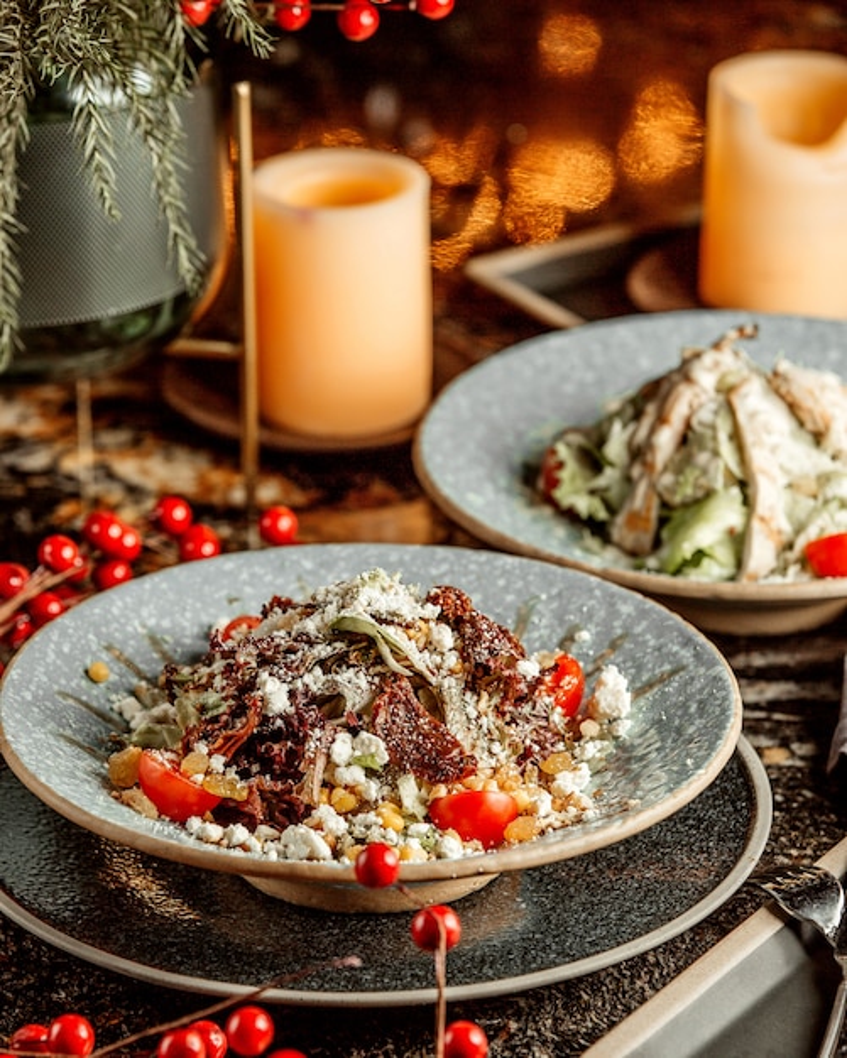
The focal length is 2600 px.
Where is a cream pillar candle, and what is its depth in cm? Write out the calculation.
Location: (342, 291)
Opposite edges: (338, 149), (345, 436)
Size in the image = √((345 - 338)² + (436 - 149)²) = 287 px
Physical size ≈ 11.6 cm
Depth = focal length × physical size / size in the image = 2600 × 11.6 / 287 = 105.1 cm
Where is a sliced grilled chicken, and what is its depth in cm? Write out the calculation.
Location: (670, 436)
Opposite edges: (617, 545), (731, 332)
Size in the image = √((731 - 617)² + (545 - 332)²) = 242 px
Physical size ≈ 8.7 cm
Depth = focal length × physical size / size in the image = 2600 × 8.7 / 242 = 93.5 cm
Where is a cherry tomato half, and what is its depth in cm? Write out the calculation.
Location: (475, 815)
Opposite edges: (430, 812), (514, 817)
Size in the image = √((514 - 430)² + (817 - 812)²) = 84 px
Physical size ≈ 2.5 cm
Depth = focal length × physical size / size in the image = 2600 × 2.5 / 84 = 77.4 cm
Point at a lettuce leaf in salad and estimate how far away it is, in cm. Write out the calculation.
Location: (594, 470)
Opposite edges: (582, 518), (606, 419)
Size in the image = √((606 - 582)² + (518 - 419)²) = 102 px
Physical size ≈ 3.7 cm
Depth = focal length × physical size / size in the image = 2600 × 3.7 / 102 = 94.3 cm
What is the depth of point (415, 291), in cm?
106.1
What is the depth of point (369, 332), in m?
1.051
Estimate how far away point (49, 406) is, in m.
1.130
